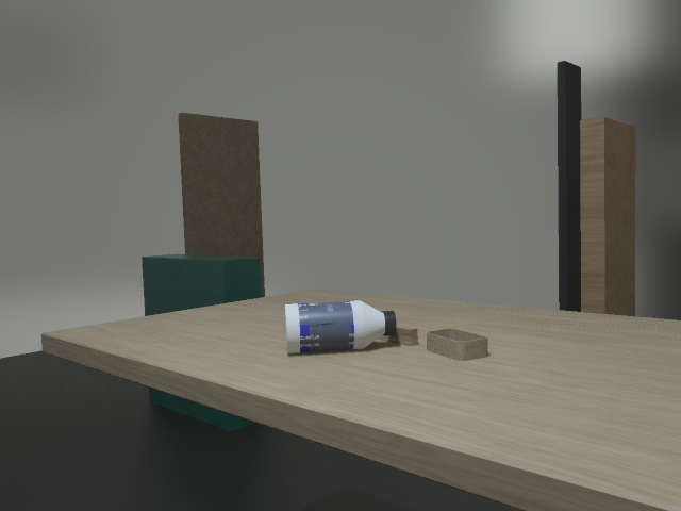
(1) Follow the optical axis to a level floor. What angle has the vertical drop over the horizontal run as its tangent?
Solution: 4 deg.
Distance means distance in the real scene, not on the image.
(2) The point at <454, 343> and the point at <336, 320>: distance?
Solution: 136 mm.
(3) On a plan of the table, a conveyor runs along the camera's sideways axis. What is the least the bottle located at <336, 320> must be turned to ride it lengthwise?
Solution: 7 deg.
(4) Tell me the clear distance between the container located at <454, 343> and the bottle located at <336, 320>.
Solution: 36 mm.
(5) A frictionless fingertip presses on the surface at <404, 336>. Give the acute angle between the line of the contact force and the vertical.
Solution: 90 deg.
